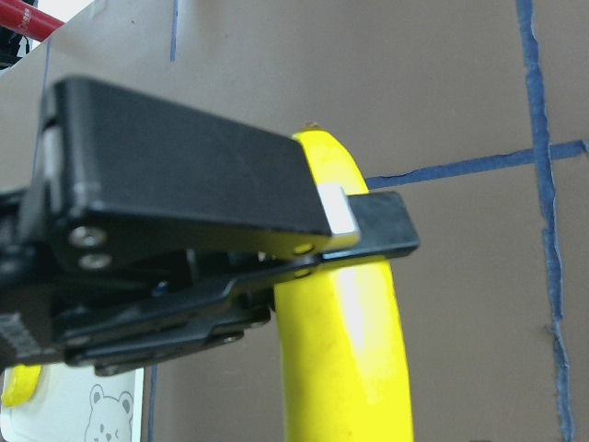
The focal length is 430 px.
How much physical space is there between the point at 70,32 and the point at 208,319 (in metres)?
0.82

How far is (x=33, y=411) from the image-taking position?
0.64m

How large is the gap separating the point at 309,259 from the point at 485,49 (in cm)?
26.7

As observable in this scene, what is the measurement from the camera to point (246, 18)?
1.540ft

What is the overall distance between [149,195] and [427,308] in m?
0.27

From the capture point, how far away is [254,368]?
39.2 centimetres

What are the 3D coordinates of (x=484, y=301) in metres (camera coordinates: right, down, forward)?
(0.125, 0.054, 0.281)

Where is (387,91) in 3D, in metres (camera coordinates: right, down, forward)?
(0.075, -0.104, 0.347)

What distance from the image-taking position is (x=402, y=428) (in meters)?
0.11

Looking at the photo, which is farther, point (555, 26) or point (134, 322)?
point (555, 26)

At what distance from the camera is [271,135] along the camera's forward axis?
0.343 feet

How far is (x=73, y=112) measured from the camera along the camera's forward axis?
72 millimetres

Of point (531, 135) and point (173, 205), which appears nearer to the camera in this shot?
point (173, 205)

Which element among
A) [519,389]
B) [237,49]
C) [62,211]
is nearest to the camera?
[62,211]

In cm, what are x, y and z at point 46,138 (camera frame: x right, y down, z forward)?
(-4.3, -1.4, 7.3)

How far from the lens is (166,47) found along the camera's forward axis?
56.1 cm

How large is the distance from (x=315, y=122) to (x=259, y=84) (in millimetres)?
93

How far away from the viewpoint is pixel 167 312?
10.5 centimetres

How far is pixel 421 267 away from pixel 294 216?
0.23 meters

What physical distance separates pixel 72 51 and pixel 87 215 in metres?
0.82

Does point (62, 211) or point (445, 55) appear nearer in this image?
point (62, 211)

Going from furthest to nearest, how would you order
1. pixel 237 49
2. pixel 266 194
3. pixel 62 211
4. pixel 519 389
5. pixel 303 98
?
pixel 237 49 > pixel 303 98 > pixel 519 389 > pixel 266 194 > pixel 62 211

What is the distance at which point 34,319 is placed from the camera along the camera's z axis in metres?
0.10
